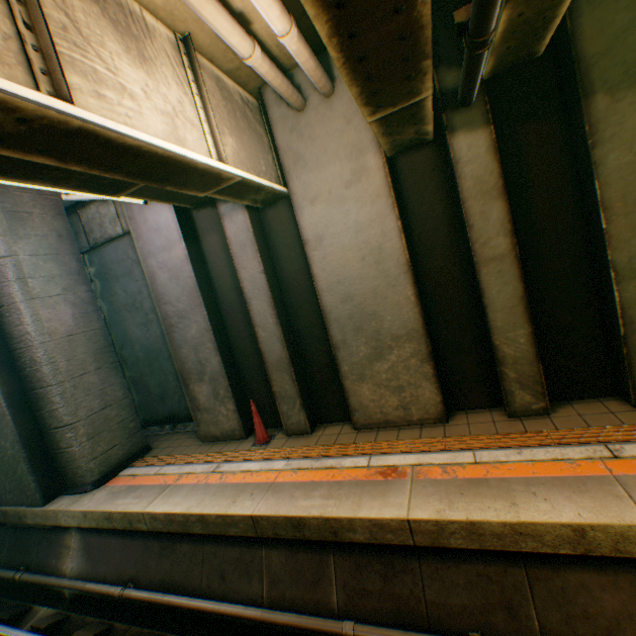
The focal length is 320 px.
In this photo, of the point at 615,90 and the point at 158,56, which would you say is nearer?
the point at 158,56

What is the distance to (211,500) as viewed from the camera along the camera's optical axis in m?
4.74

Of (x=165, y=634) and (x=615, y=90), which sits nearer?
(x=615, y=90)

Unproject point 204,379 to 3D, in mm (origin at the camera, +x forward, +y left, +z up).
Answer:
(6503, 2280, -1237)

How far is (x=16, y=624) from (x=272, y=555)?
4.53 m

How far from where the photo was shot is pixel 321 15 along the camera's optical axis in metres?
1.85

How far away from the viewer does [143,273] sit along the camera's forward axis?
7.61 meters

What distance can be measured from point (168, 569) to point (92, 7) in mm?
6620

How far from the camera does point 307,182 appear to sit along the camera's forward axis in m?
5.02

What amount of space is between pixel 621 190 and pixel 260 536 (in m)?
6.20

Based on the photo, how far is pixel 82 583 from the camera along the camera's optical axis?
515cm

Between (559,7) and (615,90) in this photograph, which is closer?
(559,7)

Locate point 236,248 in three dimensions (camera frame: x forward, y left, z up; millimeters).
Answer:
(5651, 1436, 1224)

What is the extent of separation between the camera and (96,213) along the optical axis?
7648 millimetres

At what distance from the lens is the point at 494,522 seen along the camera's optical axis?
3.16m

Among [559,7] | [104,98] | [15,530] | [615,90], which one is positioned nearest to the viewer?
[104,98]

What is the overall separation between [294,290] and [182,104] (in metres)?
3.17

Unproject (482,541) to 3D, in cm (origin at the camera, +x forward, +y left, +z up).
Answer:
(324, -164, -222)

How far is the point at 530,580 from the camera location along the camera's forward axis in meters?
3.11

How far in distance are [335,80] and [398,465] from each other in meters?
5.43

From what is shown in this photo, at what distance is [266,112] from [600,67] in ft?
14.5

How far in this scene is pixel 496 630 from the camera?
10.2 ft

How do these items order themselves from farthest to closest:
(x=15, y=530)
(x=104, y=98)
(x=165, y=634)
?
(x=15, y=530) > (x=165, y=634) > (x=104, y=98)
